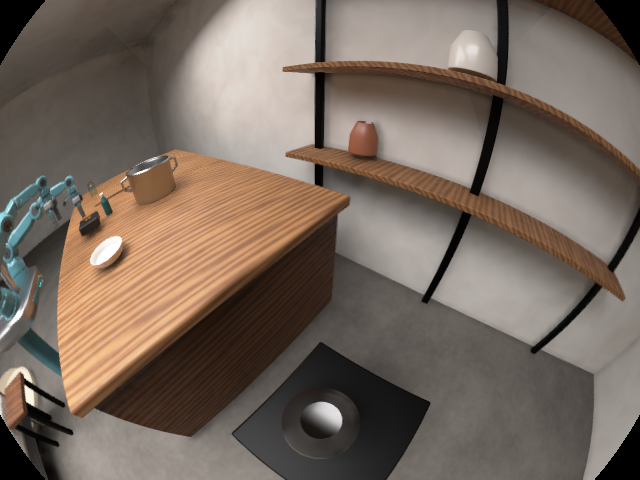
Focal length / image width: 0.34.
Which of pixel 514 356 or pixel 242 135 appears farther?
pixel 242 135

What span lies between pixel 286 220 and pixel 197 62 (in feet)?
9.19

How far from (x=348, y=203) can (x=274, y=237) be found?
46.4cm

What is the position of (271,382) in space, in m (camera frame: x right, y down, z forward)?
(-0.300, 0.880, 1.138)

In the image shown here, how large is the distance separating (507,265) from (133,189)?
8.175ft

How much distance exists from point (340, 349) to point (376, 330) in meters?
0.30

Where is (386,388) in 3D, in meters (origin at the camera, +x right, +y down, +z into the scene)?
(0.235, 0.525, 0.629)

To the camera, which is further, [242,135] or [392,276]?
[242,135]

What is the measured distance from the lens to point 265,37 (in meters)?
1.25

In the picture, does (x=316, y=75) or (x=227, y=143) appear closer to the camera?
(x=316, y=75)

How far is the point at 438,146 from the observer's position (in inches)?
42.28

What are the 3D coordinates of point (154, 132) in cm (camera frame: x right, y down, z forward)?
(-428.3, -278.2, 406.8)

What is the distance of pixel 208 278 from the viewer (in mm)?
654

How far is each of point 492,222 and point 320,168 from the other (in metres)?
1.22

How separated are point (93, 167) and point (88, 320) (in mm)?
5604

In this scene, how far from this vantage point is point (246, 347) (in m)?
0.93

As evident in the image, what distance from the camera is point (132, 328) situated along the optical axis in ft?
1.53

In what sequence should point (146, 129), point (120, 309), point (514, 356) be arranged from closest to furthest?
point (120, 309) → point (514, 356) → point (146, 129)

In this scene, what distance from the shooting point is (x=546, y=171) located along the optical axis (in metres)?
0.69

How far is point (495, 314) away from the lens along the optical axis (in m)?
1.29

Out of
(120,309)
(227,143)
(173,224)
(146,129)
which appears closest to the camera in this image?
(120,309)

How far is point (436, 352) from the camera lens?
1262 mm

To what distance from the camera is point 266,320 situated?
0.99m
